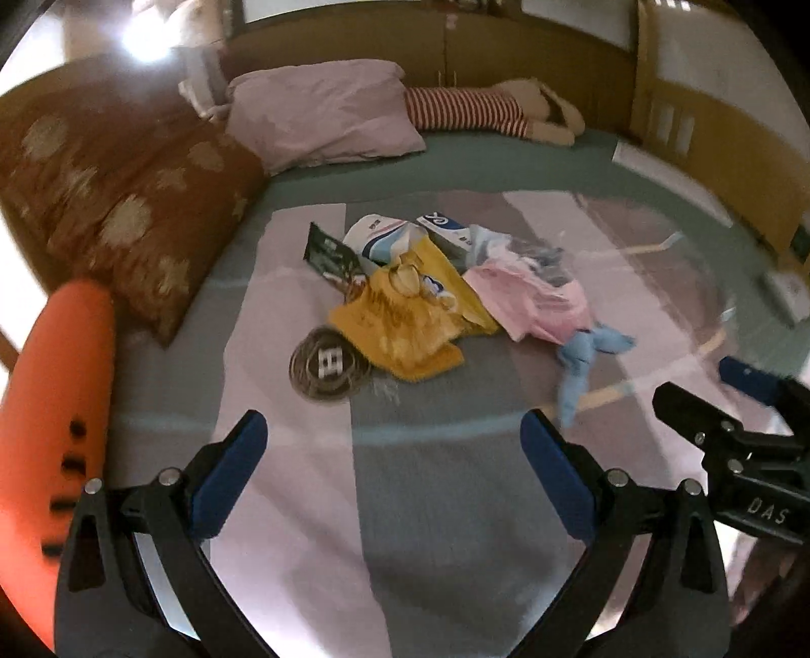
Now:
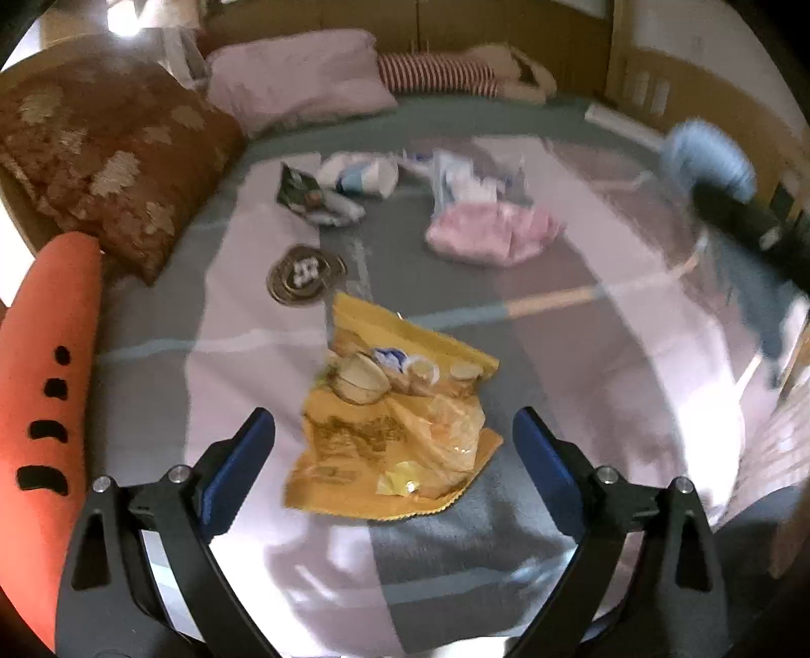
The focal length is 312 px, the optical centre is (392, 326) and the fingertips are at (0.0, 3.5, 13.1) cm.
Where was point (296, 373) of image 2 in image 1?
[321, 482]
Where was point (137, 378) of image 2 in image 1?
[155, 452]
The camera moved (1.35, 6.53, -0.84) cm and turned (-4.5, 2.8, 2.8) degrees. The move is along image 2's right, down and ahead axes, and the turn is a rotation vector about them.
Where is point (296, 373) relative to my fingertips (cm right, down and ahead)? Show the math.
In image 1: (321, 482)
Lens distortion: too large to triangulate
Depth by eye ≈ 22.2 cm
Right of the camera ≈ -7.1 cm
Down from the camera ≈ 3.5 cm
From the fingertips = (right, down, depth) − fingertips = (-7.1, 3.5, 22.2) − (0.0, 3.5, 13.1) = (-7.1, 0.0, 9.1) cm
Would the fingertips close on that exact spot? no
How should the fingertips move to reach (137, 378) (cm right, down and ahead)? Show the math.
In image 1: (155, 452)
Lens distortion: too large to triangulate
Depth by eye ≈ 22.0 cm
Right of the camera ≈ -24.2 cm
Down from the camera ≈ 5.0 cm
From the fingertips = (right, down, depth) − fingertips = (-24.2, 5.0, 22.0) − (0.0, 3.5, 13.1) = (-24.2, 1.5, 8.9) cm
Would the fingertips close on that exact spot? no
